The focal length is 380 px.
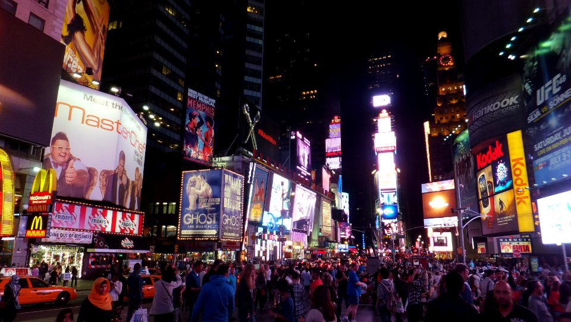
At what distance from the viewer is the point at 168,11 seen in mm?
74312

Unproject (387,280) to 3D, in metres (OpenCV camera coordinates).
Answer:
(3.10, 3.63, 11.48)

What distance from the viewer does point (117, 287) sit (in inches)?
463

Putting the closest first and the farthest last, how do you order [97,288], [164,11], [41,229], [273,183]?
1. [97,288]
2. [41,229]
3. [273,183]
4. [164,11]

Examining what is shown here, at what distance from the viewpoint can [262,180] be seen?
2240 inches

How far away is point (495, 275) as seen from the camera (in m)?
13.7

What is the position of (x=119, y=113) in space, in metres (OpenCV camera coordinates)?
(-16.00, -4.60, 36.50)

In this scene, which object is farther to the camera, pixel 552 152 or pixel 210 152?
pixel 210 152

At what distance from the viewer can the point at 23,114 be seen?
26.6m

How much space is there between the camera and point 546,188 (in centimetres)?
3944

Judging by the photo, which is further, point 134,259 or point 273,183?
point 273,183

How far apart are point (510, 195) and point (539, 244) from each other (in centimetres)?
642

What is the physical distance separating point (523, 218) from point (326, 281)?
4130 cm

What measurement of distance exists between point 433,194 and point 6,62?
71814mm

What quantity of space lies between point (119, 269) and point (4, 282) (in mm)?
15349

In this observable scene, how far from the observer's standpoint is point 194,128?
4841 centimetres

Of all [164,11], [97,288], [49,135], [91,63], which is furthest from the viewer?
[164,11]

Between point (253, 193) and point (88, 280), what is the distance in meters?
24.9

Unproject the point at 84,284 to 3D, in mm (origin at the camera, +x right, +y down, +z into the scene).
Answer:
(-16079, 9909, 30266)

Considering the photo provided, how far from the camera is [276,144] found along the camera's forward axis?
243ft

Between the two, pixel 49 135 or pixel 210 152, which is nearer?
pixel 49 135

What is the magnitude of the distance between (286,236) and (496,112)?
39.0 meters

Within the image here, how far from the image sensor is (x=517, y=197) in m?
43.8
